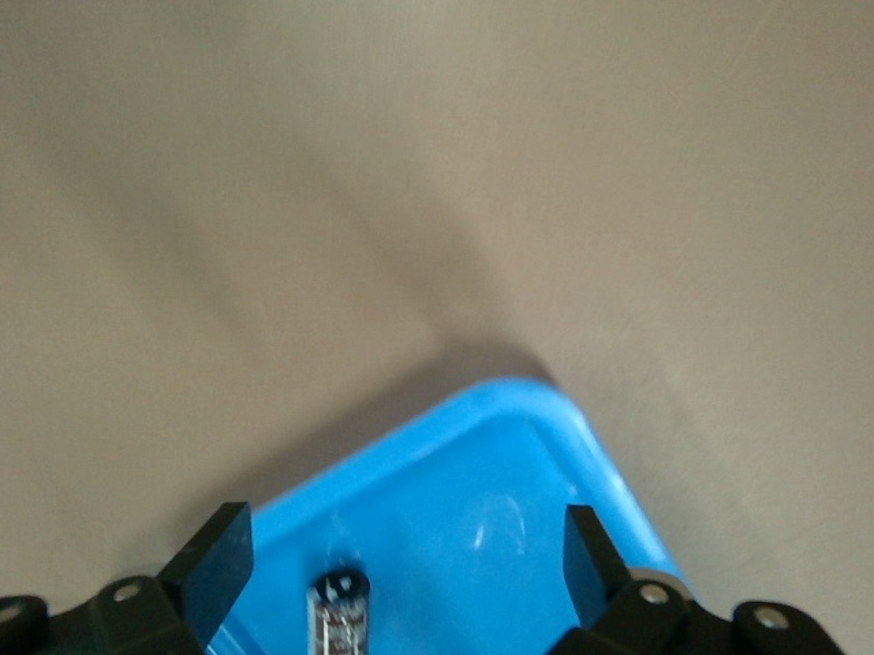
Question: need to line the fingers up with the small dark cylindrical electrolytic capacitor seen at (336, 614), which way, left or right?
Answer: Left.

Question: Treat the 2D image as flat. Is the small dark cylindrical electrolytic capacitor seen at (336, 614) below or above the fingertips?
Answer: Below.

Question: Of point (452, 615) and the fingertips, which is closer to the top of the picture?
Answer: The fingertips.

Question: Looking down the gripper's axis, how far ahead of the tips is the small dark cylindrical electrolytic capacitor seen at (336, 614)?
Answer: About 77 millimeters.

